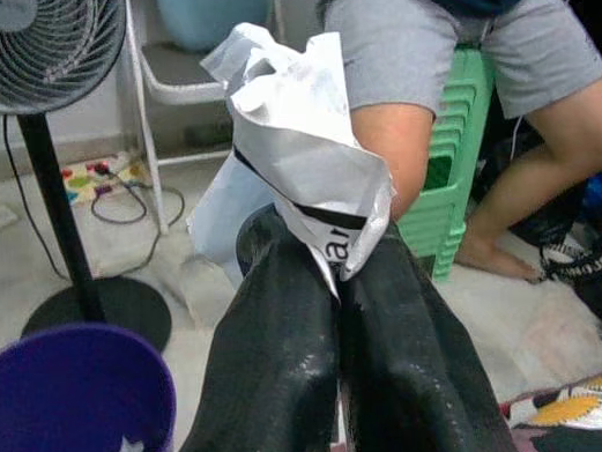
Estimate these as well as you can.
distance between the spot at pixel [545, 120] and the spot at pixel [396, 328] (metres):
0.910
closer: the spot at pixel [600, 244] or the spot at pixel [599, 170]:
spot at pixel [599, 170]
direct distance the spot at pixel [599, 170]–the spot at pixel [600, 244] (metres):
0.266
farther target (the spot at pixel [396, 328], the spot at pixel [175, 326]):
spot at pixel [175, 326]
